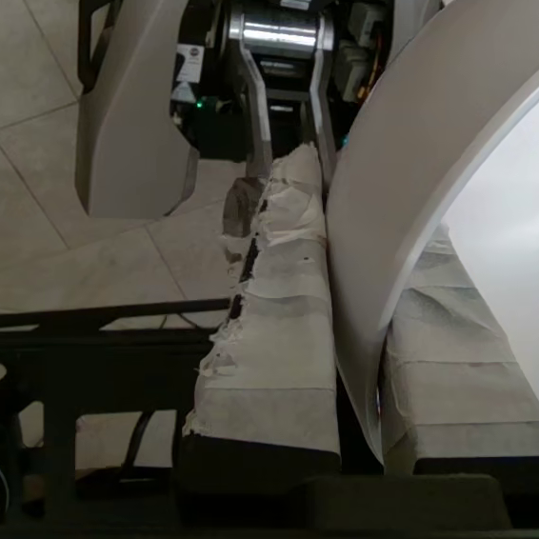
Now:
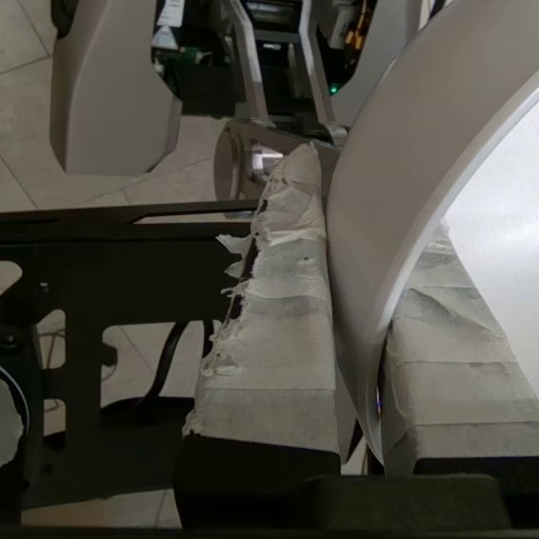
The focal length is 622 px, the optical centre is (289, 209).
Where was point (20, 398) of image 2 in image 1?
[0, 480]
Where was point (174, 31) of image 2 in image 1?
[193, 87]
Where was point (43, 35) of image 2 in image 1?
[73, 83]
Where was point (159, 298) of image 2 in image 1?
[128, 390]
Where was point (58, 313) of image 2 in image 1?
[37, 404]
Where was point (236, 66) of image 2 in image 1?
[248, 123]
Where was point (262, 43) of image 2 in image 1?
[272, 103]
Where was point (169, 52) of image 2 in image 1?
[187, 105]
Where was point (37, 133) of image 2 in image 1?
[66, 172]
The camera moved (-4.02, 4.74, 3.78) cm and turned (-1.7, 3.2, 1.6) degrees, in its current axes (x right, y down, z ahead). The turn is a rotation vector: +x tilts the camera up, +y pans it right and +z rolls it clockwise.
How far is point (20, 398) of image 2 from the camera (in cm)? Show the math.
In image 1: (0, 480)
Lens distortion: small
With the camera's turn undone = (0, 480) rotated by (1.7, -3.2, -1.6) degrees = (-32, 474)
Disparity in y = 474 - 398 = 76 px
Pixels from centre = 474 - 209 = 265 px
Depth = (focal length × move down - pixels from centre × move ahead) / disparity = (622 × 4.74 - 265 × 3.78) / 76 = (2948.28 - 1001.7) / 76 = 1946.58 / 76 = 25.6 cm
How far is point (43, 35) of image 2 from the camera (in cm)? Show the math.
In image 1: (73, 83)
Lens distortion: small
With the camera's turn undone = (73, 83) rotated by (1.7, -3.2, -1.6) degrees = (28, 67)
Disparity in y = 67 - 35 = 32 px
Pixels from centre = 67 - 209 = -142 px
Depth = (focal length × move down - pixels from centre × move ahead) / disparity = (622 × 4.74 - (-142) × 3.78) / 32 = (2948.28 - (-536.76)) / 32 = 3485.04 / 32 = 108.9 cm
